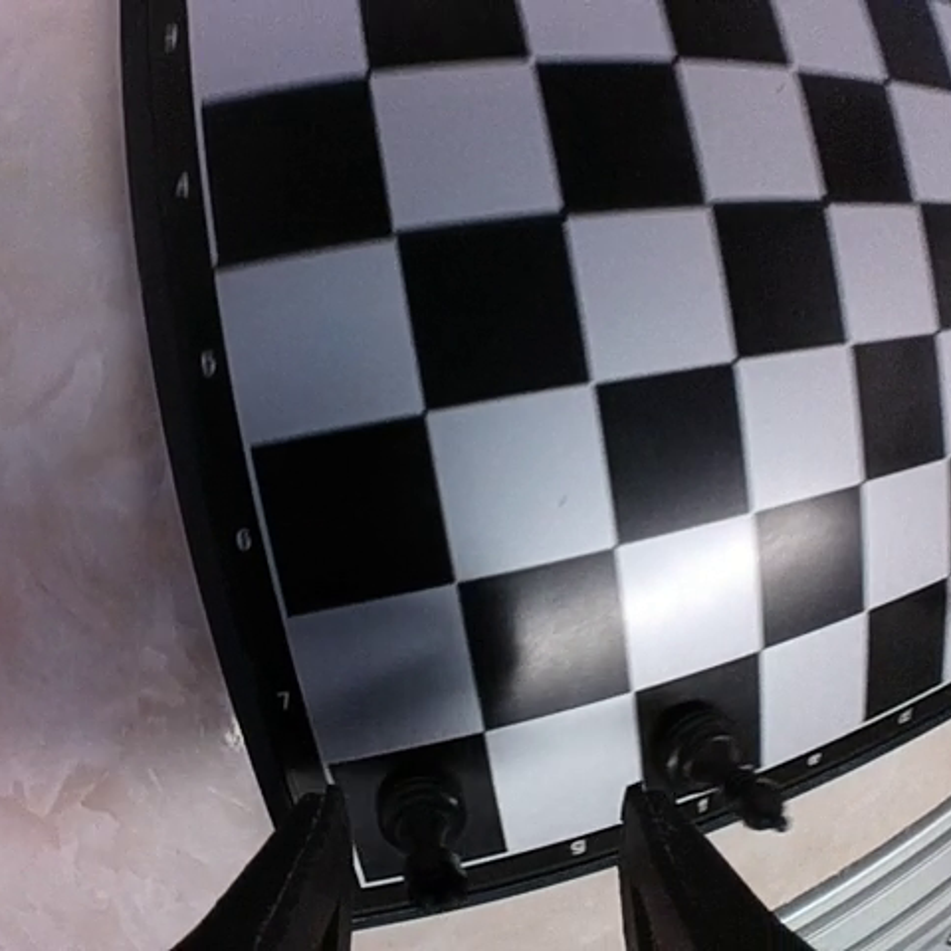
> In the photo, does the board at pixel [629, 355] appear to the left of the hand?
No.
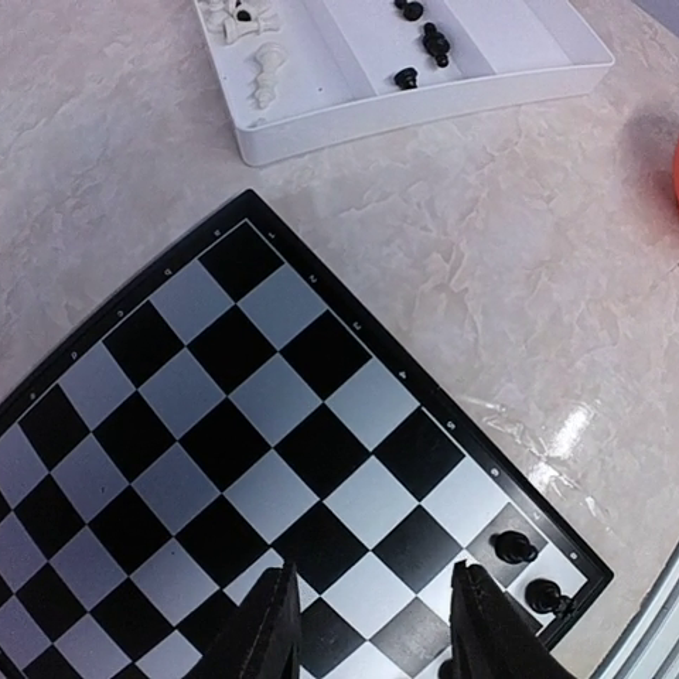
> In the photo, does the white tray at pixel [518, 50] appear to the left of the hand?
No.
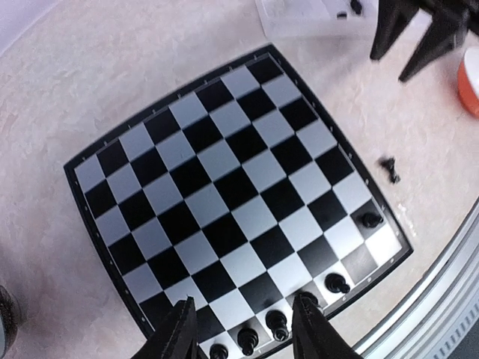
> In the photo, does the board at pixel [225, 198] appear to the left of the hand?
Yes.
